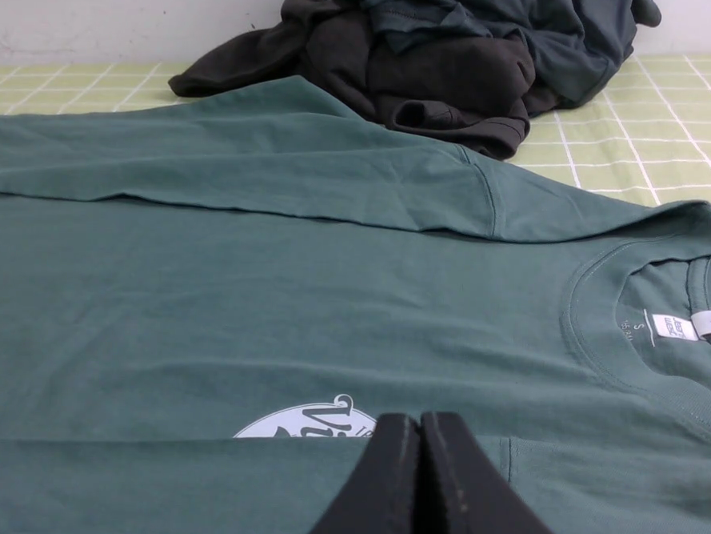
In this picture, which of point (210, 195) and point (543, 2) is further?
point (543, 2)

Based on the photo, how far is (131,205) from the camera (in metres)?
0.483

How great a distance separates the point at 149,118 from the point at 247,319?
0.852 ft

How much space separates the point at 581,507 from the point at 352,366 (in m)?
0.122

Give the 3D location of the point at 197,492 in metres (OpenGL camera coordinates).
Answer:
(-0.064, -0.092, -0.298)

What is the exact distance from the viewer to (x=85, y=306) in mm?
400

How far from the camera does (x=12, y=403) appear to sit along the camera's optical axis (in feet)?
1.134

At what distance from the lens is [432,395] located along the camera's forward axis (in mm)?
324

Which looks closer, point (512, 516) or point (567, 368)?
point (512, 516)

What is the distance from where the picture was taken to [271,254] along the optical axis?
43.0 cm

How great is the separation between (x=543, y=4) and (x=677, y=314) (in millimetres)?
309

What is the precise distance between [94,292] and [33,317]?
3.3 cm

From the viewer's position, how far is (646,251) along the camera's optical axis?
411 millimetres

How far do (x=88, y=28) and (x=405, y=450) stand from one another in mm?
783

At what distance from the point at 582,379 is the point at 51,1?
680 mm

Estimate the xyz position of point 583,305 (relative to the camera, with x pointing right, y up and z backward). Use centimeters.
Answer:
(11.9, -2.0, -37.3)

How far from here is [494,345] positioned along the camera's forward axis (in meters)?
0.350

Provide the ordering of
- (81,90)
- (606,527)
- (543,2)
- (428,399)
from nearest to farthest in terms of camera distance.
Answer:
(606,527) < (428,399) < (543,2) < (81,90)

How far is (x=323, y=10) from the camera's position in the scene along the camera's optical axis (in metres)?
0.585

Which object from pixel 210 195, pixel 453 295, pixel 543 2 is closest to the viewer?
pixel 453 295

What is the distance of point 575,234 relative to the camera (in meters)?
0.427

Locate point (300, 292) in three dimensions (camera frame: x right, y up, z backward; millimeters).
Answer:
(-30, -14, -397)

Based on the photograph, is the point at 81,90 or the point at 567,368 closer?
the point at 567,368
